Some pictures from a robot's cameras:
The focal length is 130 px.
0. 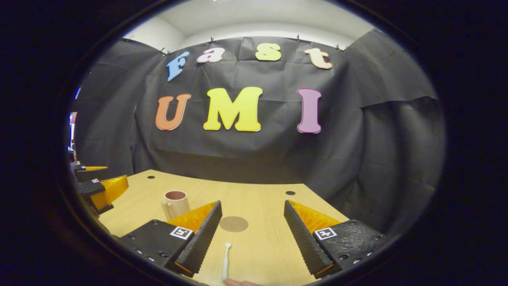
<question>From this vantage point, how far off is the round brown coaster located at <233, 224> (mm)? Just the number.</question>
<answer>344</answer>
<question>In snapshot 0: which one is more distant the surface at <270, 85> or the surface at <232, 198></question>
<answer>surface at <270, 85></answer>
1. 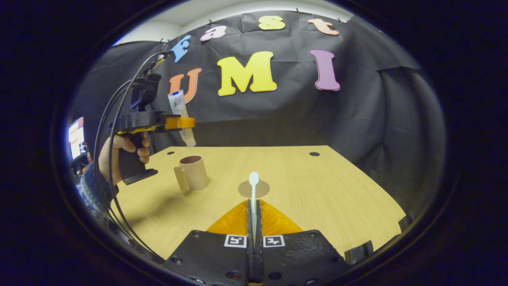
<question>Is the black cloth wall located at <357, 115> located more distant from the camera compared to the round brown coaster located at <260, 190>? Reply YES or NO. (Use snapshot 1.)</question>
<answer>YES</answer>
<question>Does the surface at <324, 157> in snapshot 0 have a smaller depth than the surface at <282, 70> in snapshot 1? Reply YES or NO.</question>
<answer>NO</answer>
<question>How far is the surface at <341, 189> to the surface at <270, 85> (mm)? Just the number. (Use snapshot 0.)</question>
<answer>885</answer>
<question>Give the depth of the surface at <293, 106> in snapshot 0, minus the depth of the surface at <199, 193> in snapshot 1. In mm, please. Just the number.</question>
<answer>330</answer>
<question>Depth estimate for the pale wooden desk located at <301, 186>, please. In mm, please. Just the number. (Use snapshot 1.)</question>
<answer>342</answer>
